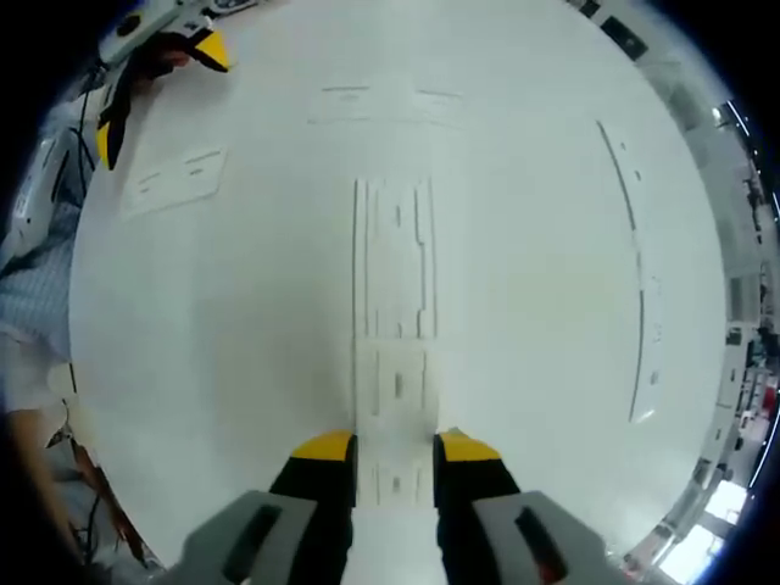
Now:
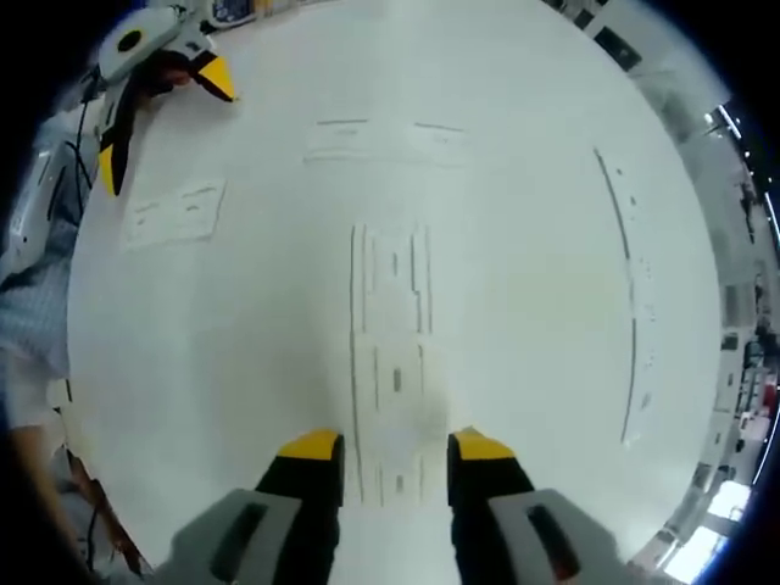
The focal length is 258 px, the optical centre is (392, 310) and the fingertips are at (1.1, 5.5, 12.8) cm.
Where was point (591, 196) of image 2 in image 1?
[593, 168]
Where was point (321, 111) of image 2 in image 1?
[323, 78]
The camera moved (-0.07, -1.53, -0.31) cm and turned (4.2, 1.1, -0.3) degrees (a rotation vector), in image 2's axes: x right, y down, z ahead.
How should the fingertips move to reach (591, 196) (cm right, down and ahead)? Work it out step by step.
In image 1: (593, 168)
Lens distortion: too large to triangulate
Depth by eye: about 15.4 cm
Right of the camera: about 17.0 cm
Down from the camera: about -9.7 cm
Offset = (right, down, depth) - fingertips = (17.0, -9.7, 15.4) - (1.1, 5.5, 12.8) = (15.9, -15.2, 2.6) cm
Between the fingers? no
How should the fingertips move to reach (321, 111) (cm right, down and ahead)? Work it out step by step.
In image 1: (323, 78)
Lens distortion: too large to triangulate
Depth by eye: about 13.4 cm
Right of the camera: about -4.9 cm
Down from the camera: about -13.9 cm
Offset = (right, down, depth) - fingertips = (-4.9, -13.9, 13.4) - (1.1, 5.5, 12.8) = (-6.0, -19.4, 0.6) cm
Between the fingers? no
